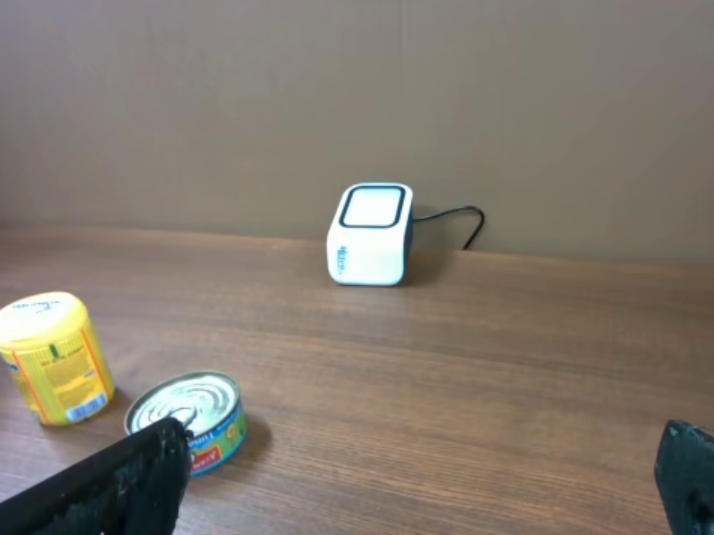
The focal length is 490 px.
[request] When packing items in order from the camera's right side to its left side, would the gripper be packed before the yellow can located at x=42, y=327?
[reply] Yes
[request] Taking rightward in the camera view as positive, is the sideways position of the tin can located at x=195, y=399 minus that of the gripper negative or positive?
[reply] Negative
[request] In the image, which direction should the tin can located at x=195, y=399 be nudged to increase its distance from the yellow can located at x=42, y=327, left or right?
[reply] Right
